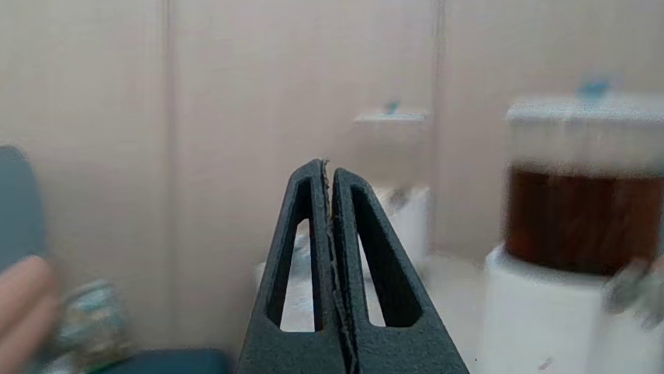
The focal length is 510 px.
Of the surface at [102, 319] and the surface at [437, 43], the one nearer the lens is the surface at [102, 319].
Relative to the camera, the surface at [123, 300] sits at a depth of 1.47 metres.
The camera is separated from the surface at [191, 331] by 1.54 metres.
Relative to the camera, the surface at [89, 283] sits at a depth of 1.41 metres.
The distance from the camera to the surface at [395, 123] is 1.59 metres.
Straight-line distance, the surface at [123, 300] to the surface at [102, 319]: 0.11 metres.
